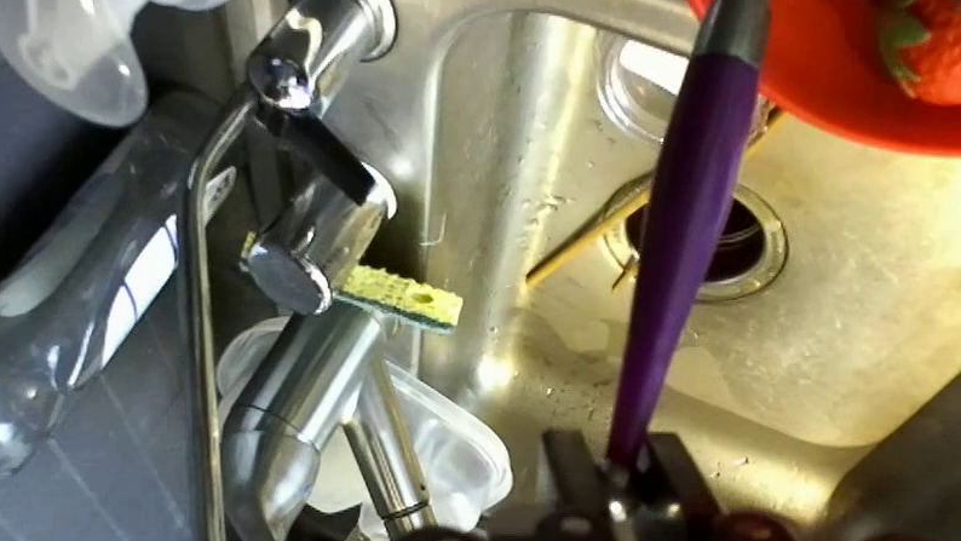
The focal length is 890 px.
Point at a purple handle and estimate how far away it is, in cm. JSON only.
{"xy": [682, 209], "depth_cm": 13.6}
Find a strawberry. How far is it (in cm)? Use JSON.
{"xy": [960, 61], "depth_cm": 22.2}
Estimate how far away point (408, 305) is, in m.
0.44
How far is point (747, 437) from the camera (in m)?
0.73
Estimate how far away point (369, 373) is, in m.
0.52
